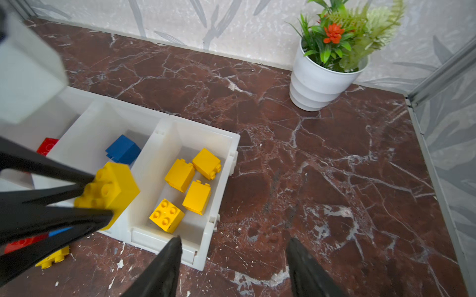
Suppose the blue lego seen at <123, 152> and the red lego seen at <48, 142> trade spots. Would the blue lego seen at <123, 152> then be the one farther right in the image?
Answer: no
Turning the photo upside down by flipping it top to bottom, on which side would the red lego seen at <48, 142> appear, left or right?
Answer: left
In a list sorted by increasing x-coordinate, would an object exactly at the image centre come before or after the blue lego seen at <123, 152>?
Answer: after
